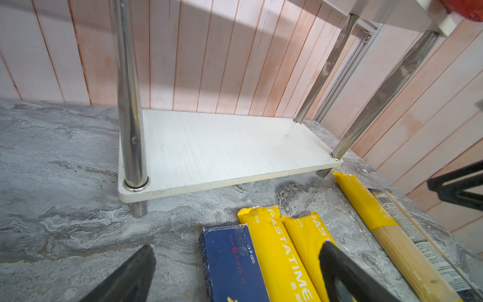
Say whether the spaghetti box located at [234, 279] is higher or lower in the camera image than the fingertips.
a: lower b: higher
a: lower
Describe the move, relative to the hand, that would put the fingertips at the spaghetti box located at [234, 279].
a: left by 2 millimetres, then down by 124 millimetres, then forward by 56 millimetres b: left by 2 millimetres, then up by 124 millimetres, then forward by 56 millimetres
a: left by 2 millimetres, then down by 124 millimetres, then forward by 56 millimetres
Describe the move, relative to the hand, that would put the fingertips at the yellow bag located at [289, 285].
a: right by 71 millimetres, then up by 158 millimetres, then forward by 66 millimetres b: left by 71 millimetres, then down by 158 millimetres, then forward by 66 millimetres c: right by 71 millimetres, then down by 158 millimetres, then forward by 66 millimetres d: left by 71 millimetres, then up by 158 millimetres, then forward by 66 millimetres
c: right by 71 millimetres, then down by 158 millimetres, then forward by 66 millimetres
